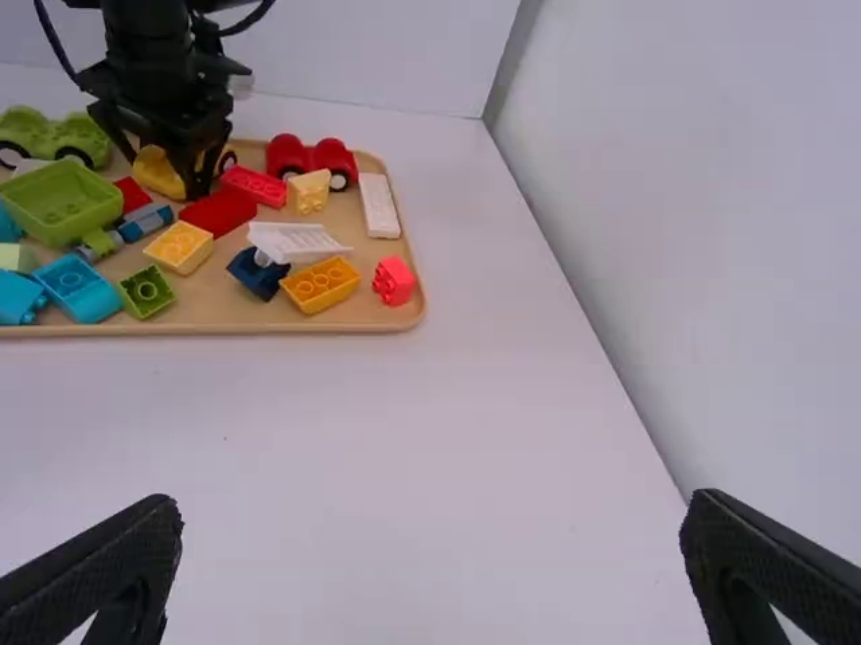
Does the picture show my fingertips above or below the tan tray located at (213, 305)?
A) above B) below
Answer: B)
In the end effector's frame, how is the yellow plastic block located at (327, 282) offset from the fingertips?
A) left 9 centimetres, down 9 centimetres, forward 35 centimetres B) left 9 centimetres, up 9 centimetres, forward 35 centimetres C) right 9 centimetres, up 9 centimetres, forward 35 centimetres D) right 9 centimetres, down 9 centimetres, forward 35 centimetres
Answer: A)
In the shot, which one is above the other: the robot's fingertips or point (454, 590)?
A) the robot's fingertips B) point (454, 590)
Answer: A)
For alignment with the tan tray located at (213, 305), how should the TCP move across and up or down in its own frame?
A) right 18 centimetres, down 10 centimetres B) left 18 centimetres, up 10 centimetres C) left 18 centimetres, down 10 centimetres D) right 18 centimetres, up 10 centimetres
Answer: C)
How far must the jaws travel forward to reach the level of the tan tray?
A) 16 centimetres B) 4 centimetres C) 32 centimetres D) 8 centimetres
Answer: C)
